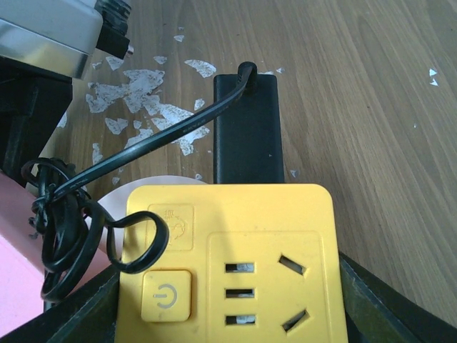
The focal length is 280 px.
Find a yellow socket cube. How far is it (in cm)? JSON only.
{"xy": [235, 264], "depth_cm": 7.5}
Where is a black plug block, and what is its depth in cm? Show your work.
Position in the image: (246, 132)
Opposite edges: (214, 122), (279, 122)
Apparent size = 279 - 214 = 65 px
True size: about 2.4 cm
Distance from the camera = focal length * true size / apparent size = 280 * 2.4 / 65 = 10.3 cm
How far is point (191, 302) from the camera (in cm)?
7.1
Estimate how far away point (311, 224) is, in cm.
7.7
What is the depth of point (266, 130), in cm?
10.3
